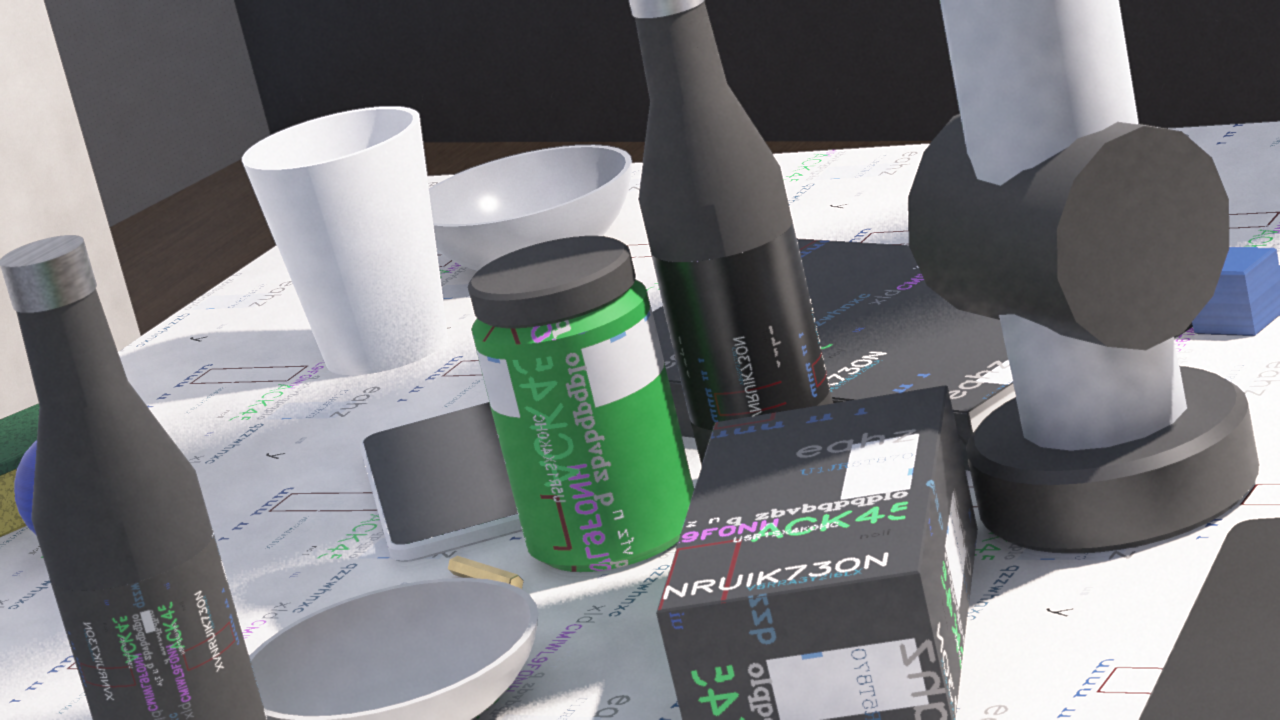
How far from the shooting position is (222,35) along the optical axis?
571.4 centimetres

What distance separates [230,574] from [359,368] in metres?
0.238

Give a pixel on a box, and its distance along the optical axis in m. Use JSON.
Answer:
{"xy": [825, 566], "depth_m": 1.237}

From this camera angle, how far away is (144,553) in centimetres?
122.6

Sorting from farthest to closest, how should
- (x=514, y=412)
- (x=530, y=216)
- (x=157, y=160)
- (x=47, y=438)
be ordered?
(x=157, y=160) > (x=530, y=216) > (x=514, y=412) > (x=47, y=438)

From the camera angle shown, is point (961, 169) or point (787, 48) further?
point (787, 48)

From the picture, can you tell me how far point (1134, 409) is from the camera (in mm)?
1354

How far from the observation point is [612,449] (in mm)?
1425

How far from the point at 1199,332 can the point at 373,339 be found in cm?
42.8

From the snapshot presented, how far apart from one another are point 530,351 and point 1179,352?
0.304 m

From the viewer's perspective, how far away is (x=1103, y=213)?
131.0cm

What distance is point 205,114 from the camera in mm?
5691

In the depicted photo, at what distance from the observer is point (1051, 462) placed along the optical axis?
4.447ft

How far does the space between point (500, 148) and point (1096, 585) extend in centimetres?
416.9

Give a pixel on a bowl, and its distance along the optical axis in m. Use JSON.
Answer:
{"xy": [528, 194], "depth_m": 1.917}

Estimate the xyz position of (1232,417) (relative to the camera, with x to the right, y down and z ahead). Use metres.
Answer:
(0.229, 0.022, 1.361)

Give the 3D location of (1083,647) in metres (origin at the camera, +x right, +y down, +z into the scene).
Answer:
(0.161, 0.104, 1.278)

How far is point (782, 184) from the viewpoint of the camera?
143.8 centimetres

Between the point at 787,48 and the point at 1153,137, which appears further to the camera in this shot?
the point at 787,48
